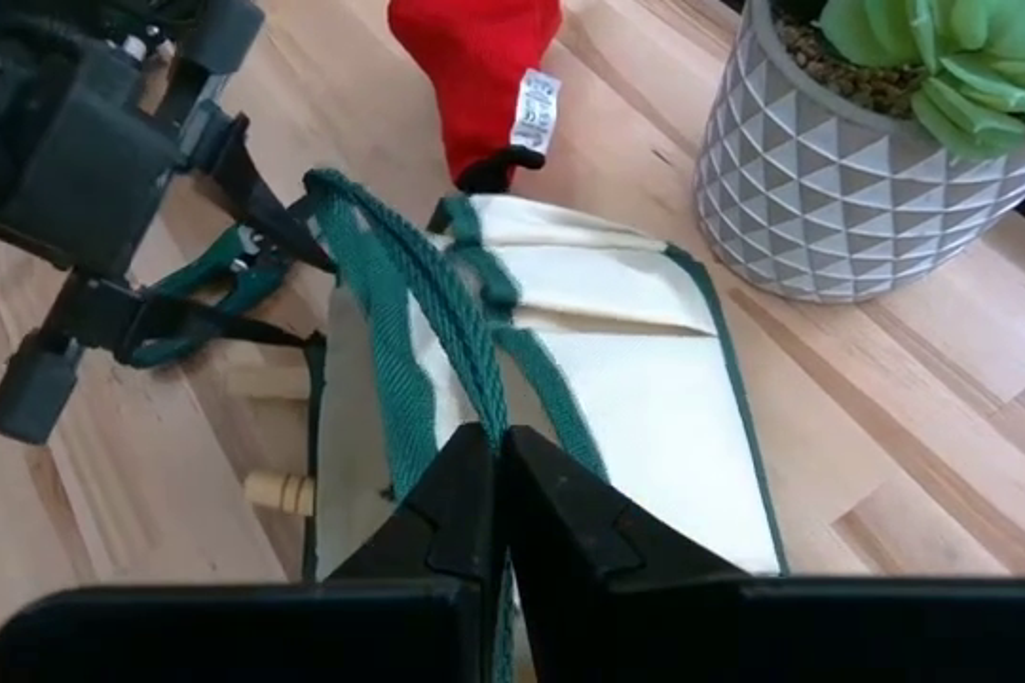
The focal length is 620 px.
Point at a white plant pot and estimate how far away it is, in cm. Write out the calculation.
Position in the image: (841, 205)
Opposite edges: (711, 117), (962, 246)
Size in the image = sqrt((962 - 711)**2 + (246 - 117)**2) = 282 px
Physical size ~ 11.7 cm
Distance from the camera = focal length * physical size / size in the image = 620 * 11.7 / 282 = 25.7 cm
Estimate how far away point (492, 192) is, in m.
0.352
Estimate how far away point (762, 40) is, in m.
0.228
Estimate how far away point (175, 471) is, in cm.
33.7
